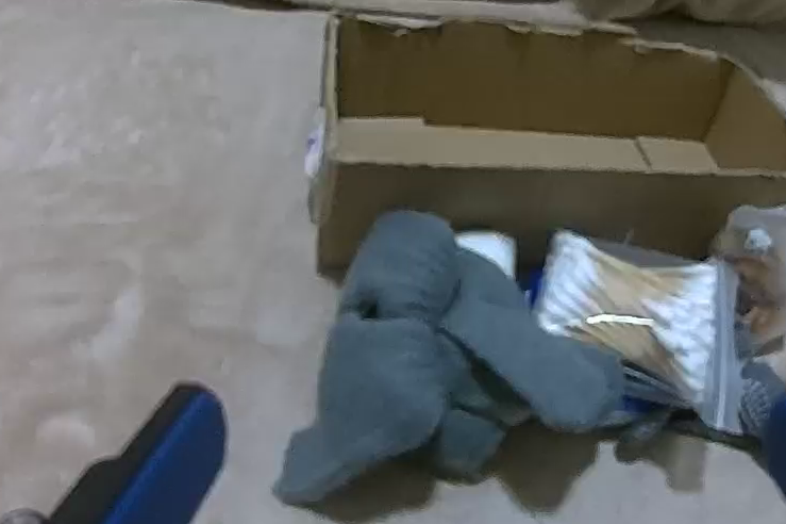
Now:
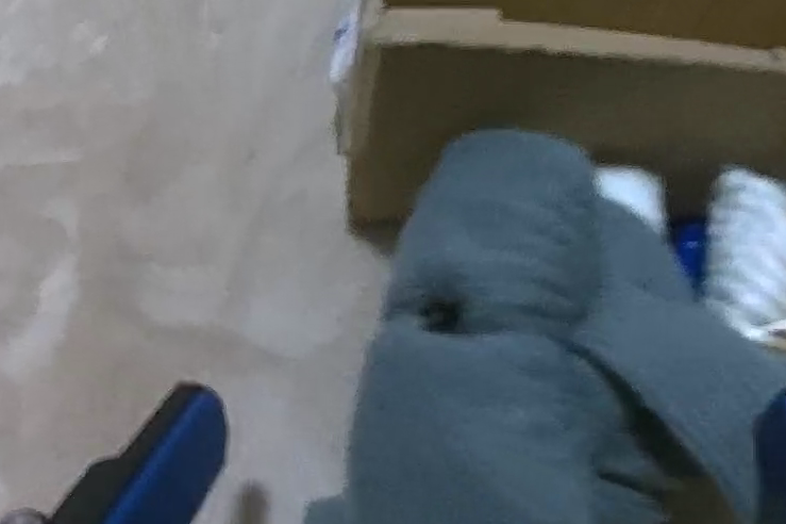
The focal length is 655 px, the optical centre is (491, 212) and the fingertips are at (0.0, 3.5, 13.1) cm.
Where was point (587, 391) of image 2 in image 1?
[446, 351]
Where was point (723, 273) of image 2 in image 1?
[543, 294]
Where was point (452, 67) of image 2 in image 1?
[380, 174]
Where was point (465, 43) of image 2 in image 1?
[385, 161]
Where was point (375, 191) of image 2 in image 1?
[334, 247]
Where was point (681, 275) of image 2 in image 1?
[521, 296]
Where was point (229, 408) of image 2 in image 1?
[229, 399]
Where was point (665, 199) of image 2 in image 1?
[515, 251]
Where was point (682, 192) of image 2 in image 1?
[533, 246]
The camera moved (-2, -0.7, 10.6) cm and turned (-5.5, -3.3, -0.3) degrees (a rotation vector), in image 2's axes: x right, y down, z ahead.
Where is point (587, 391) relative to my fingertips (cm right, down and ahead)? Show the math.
In image 1: (446, 351)
Lens distortion: small
Without the rotation = (446, 351) rotated by (5.5, 3.3, 0.3) degrees = (484, 286)
Parallax in y = 286 - 391 = -105 px
Pixels from centre = 286 - 212 = 74 px
Depth = (focal length · move down - pixels from centre · move ahead) / parallax = (655 · (-0.7) - 74 · 10.6) / (-105) = (-458.5 - 784.4) / (-105) = -1242.9 / (-105) = 11.8 cm
Right of the camera = (x - centre x) · depth / focal length = (587 - 491) · 11.8 / 655 = 1.7 cm
Down from the camera = (y - centre y) · depth / focal length = (391 - 212) · 11.8 / 655 = 3.2 cm
Offset = (right, down, depth) - fingertips = (1.7, 3.2, 11.8) - (0.0, 3.5, 13.1) = (1.7, -0.3, -1.3) cm
Is that point where the fingertips would close? yes
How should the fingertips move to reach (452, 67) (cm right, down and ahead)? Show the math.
In image 1: (380, 174)
Lens distortion: small
Without the rotation = (380, 174) rotated by (5.5, 3.3, 0.3) degrees = (418, 110)
Parallax in y = 110 - 67 = 43 px
Pixels from centre = 110 - 212 = -102 px
Depth = (focal length · move down - pixels from centre · move ahead) / parallax = (655 · (-0.7) - (-102) · 10.6) / 43 = (-458.5 - (-1081.2)) / 43 = 622.7 / 43 = 14.5 cm
Right of the camera = (x - centre x) · depth / focal length = (452 - 491) · 14.5 / 655 = -0.9 cm
Down from the camera = (y - centre y) · depth / focal length = (67 - 212) · 14.5 / 655 = -3.2 cm
Offset = (right, down, depth) - fingertips = (-0.9, -3.2, 14.5) - (0.0, 3.5, 13.1) = (-0.9, -6.7, 1.4) cm
Is that point where the fingertips would close? no
